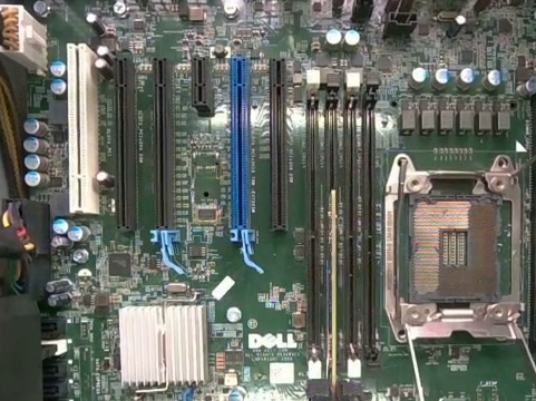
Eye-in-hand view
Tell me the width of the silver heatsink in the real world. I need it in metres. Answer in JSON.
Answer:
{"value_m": 0.045}
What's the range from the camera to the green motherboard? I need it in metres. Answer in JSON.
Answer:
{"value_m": 0.241}
